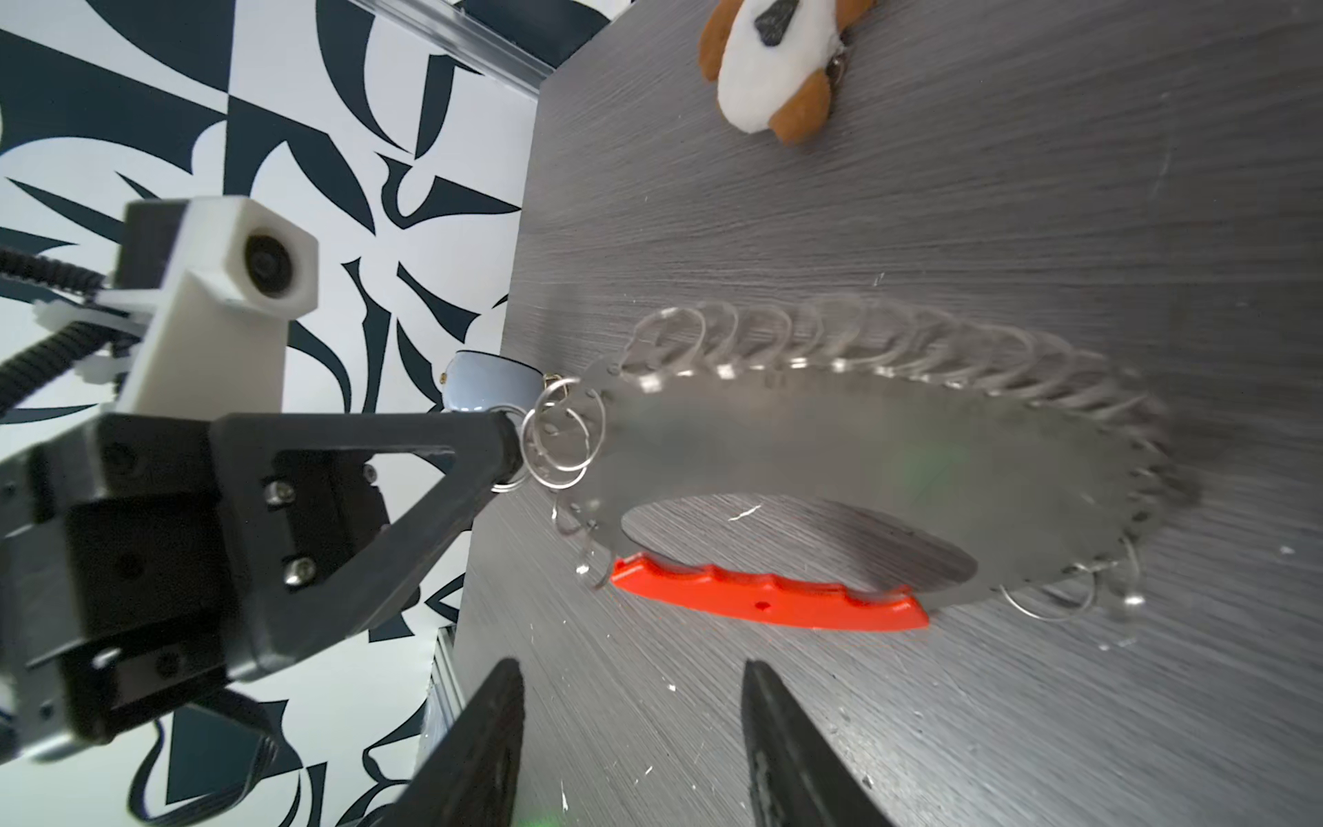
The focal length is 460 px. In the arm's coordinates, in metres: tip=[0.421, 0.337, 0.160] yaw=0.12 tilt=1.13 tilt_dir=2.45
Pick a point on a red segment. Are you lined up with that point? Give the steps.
Red segment: pixel (765, 598)
Spot straight below the gripper: (914, 623)
Gap right in the image ≈ -0.030 m
Gap up in the image ≈ 0.008 m
Image right, in the arm's axes = (cos(yaw), sin(yaw)) = (cos(0.12), sin(0.12)) = (0.993, 0.120)
Image up, in the arm's axes = (-sin(yaw), cos(yaw)) = (-0.120, 0.993)
Move = gap right × image right + gap up × image up = -0.030 × (0.993, 0.120) + 0.008 × (-0.120, 0.993) = (-0.031, 0.004) m
New position = tip + move = (0.421, 0.337) + (-0.031, 0.004) = (0.390, 0.341) m
Distance to move = √((-0.031)² + 0.004²) = 0.031 m
Lined up (within 0.02 m)? 0.031 ≥ 0.02, so no
